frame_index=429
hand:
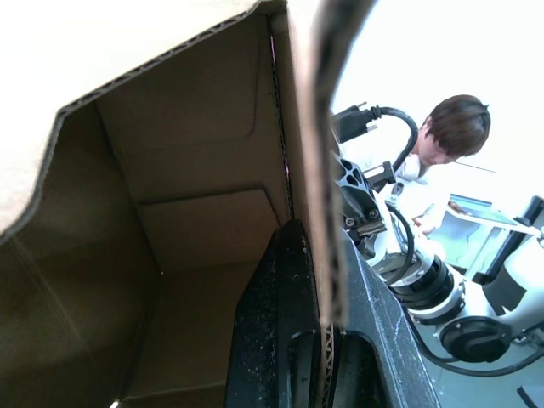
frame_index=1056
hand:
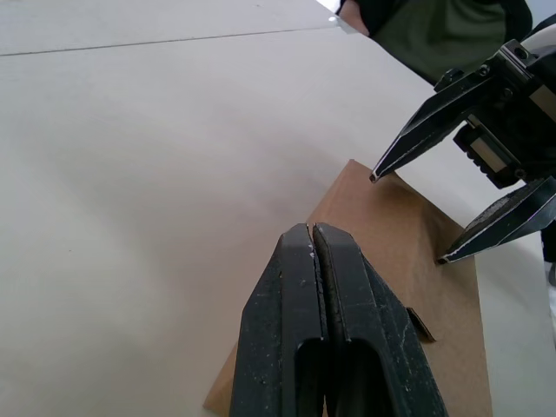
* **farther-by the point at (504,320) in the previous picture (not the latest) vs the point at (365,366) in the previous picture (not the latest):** 25.3 cm
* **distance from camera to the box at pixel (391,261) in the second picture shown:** 11.5 cm
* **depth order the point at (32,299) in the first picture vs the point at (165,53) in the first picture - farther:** The point at (32,299) in the first picture
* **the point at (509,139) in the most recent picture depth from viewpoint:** 14.8 cm
